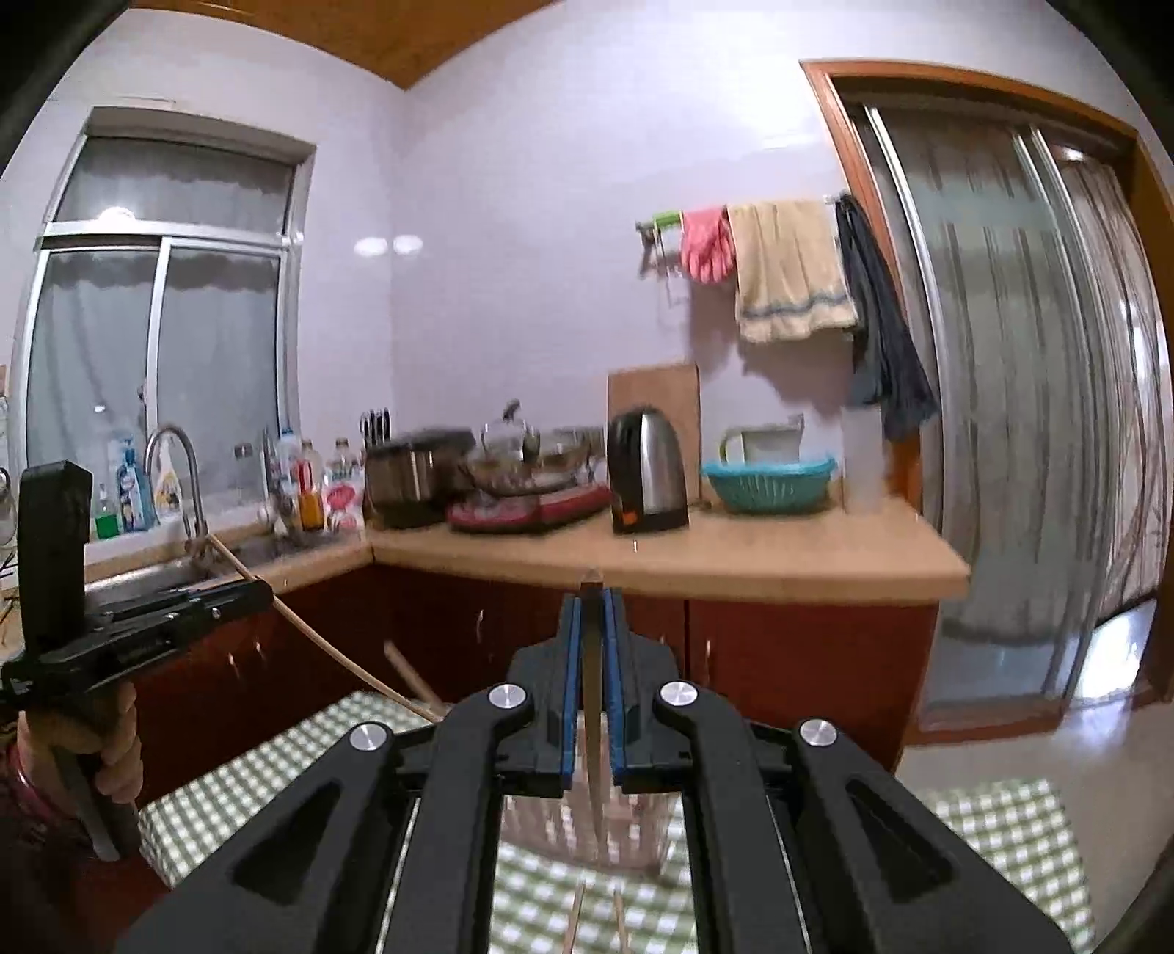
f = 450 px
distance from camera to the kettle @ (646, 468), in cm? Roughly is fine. 79
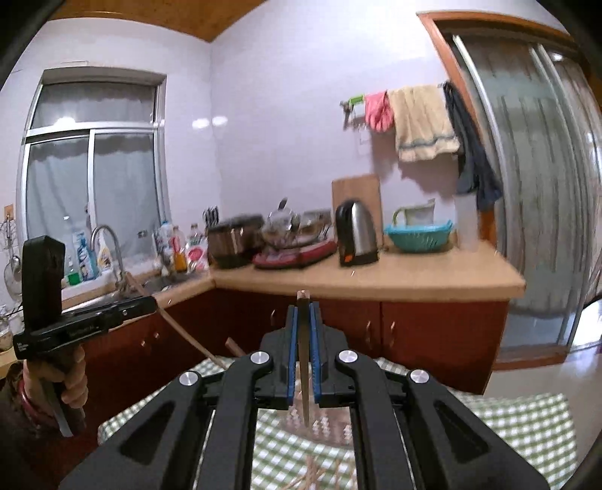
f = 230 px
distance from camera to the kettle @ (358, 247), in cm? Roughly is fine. 77
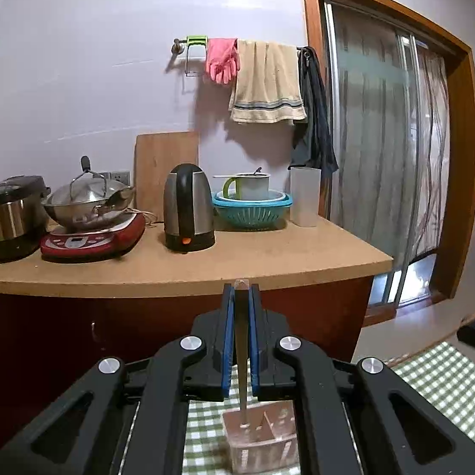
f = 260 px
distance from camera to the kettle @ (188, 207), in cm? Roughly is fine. 67
